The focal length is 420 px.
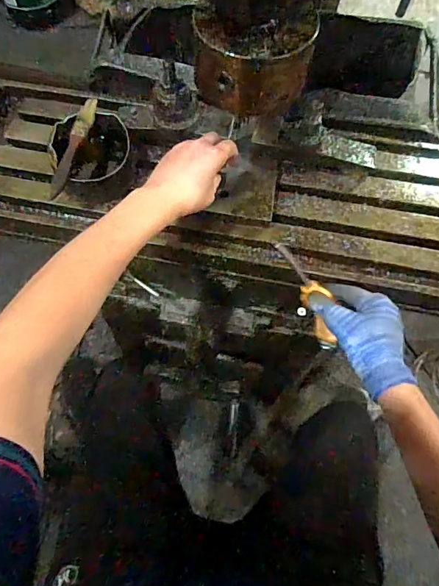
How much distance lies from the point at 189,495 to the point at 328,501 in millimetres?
199

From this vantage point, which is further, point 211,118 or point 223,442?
point 223,442

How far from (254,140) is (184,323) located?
11.78 inches

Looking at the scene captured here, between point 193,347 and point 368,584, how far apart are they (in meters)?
0.37

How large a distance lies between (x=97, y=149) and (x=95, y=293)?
0.28 m

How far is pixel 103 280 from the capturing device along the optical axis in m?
0.35

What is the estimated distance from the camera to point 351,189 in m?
0.56

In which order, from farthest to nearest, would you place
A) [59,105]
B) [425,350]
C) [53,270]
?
[425,350]
[59,105]
[53,270]

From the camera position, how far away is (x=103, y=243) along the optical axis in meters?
0.35

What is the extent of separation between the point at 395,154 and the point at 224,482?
53.9cm

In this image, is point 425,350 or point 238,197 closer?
point 238,197

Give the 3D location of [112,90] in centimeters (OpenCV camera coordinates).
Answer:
(-17.3, -32.9, 62.9)

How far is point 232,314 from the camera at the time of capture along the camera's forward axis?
67.2 centimetres

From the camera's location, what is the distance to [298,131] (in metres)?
0.54

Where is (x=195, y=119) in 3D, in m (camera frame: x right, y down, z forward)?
(-0.032, -0.230, 0.524)

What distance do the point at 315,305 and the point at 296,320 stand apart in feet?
0.60

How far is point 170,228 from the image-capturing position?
0.52 meters

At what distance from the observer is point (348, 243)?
524 mm

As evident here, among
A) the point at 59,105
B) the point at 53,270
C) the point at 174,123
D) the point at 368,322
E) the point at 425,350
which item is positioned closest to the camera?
the point at 53,270

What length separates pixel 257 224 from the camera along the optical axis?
0.52 metres

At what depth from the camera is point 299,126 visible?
535mm

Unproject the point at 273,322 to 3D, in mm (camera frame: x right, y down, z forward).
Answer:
(84, 42, 670)

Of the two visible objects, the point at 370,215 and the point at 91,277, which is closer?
the point at 91,277
